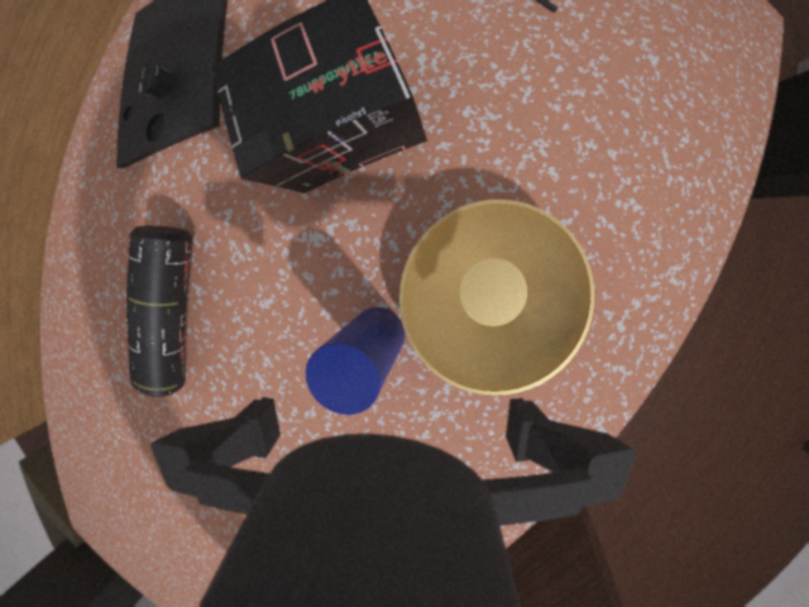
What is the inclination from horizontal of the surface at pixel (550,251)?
45 deg

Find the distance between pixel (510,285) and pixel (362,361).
112 mm

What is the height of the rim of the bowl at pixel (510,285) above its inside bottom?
32 mm

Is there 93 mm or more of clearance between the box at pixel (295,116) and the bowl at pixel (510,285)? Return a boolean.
False

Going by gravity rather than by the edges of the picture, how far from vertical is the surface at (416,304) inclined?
41 deg

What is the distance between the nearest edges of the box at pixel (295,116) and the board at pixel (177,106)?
53 mm

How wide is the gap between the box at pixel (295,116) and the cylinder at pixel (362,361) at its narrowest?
89 mm

